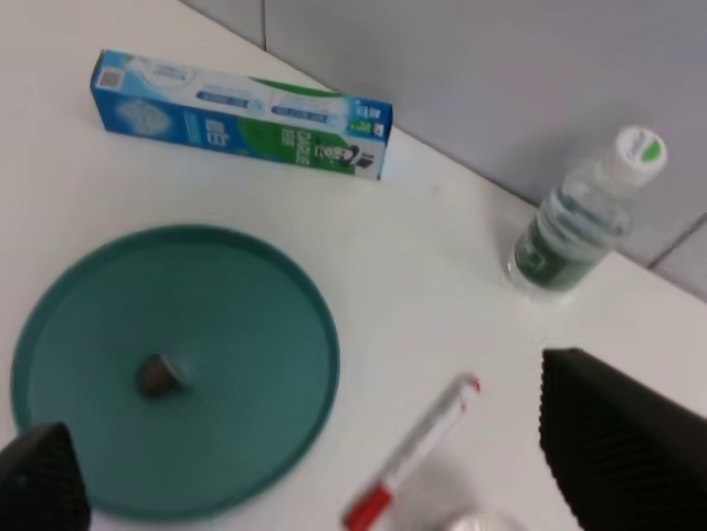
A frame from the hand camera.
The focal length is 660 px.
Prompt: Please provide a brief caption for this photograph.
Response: Plate, box, bottle and pen on a table

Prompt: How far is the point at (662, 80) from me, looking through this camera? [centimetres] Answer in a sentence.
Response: I'd estimate 41.1 cm.

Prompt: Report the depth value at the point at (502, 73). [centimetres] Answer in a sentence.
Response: Its depth is about 48.3 cm.

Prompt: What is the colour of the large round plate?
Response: Dark green, slightly teal

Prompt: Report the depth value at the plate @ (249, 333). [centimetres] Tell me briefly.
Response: Approximately 47.7 cm.

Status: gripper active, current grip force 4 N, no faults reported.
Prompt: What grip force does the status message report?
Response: 4 N

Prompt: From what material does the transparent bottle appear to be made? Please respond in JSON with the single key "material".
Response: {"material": "plastic"}

